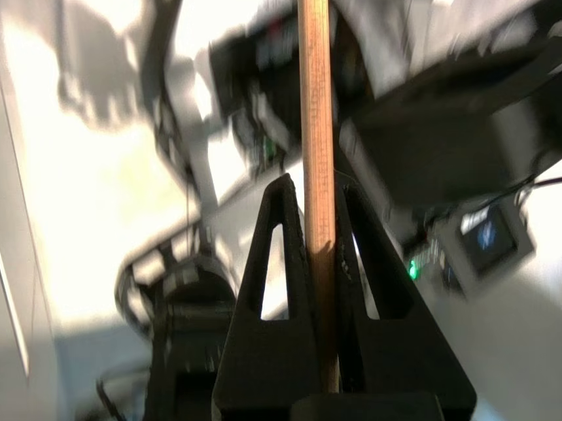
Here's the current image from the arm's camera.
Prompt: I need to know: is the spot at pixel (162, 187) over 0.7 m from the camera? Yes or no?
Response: yes

